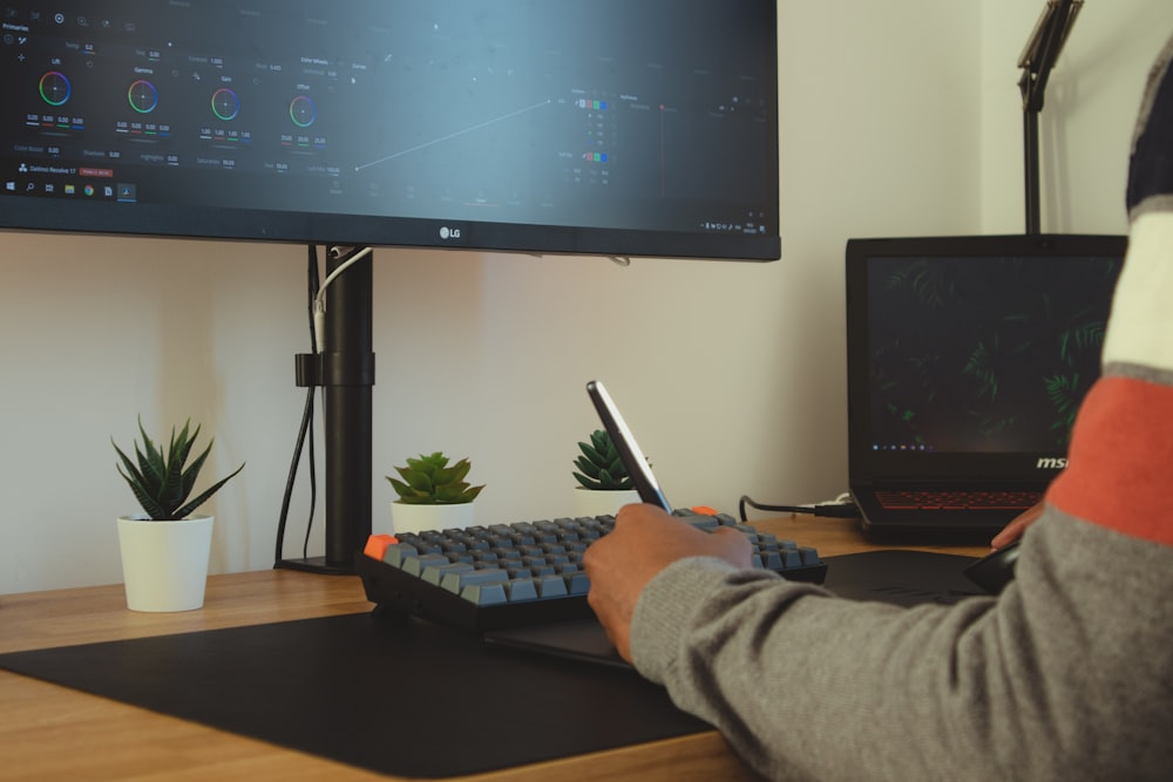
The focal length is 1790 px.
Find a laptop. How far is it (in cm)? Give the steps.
Location: (968, 371)
Edges: (890, 528), (1036, 235)
Size in pixels = sqrt((1036 - 890)^2 + (528 - 235)^2) = 327 px
Physical size: about 32.1 cm
Distance = focal length * physical size / size in pixels = 1790 * 32.1 / 327 = 175.7 cm
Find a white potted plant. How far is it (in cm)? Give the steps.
Location: (167, 524)
Edges: (164, 609), (171, 428)
Size in pixels = sqrt((171 - 164)^2 + (609 - 428)^2) = 181 px
Physical size: about 12.9 cm
Distance = focal length * physical size / size in pixels = 1790 * 12.9 / 181 = 127.6 cm
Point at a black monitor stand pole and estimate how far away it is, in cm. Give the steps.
Location: (345, 414)
Edges: (338, 573), (350, 250)
Size in pixels = sqrt((350 - 338)^2 + (573 - 250)^2) = 323 px
Physical size: about 26.2 cm
Distance = focal length * physical size / size in pixels = 1790 * 26.2 / 323 = 145.2 cm
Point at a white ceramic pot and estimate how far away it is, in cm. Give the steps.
Location: (164, 562)
Edges: (161, 610), (168, 522)
Size in pixels = sqrt((168 - 161)^2 + (610 - 522)^2) = 88 px
Physical size: about 6.3 cm
Distance = focal length * physical size / size in pixels = 1790 * 6.3 / 88 = 128.1 cm
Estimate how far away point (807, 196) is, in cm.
192.8
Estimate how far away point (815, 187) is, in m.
1.935
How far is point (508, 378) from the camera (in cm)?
169.1
